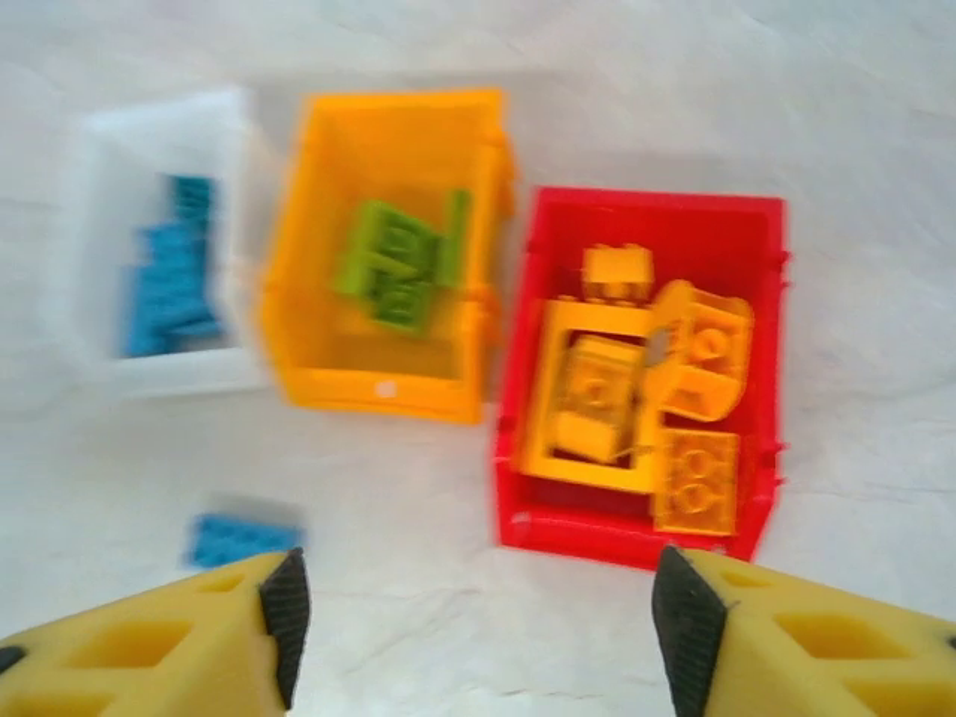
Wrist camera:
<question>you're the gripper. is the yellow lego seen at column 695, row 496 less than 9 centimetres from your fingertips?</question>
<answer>no</answer>
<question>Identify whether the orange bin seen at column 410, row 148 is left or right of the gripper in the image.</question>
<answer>left</answer>
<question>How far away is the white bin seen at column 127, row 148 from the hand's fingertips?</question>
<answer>0.419 metres</answer>
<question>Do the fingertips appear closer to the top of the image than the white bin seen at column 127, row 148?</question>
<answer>no</answer>
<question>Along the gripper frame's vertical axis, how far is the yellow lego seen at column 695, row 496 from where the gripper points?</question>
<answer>down by 0.108 metres</answer>
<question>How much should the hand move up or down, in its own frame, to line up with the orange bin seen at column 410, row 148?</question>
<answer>up by 0.030 metres</answer>
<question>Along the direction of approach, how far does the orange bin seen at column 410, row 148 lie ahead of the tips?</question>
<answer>0.314 metres</answer>
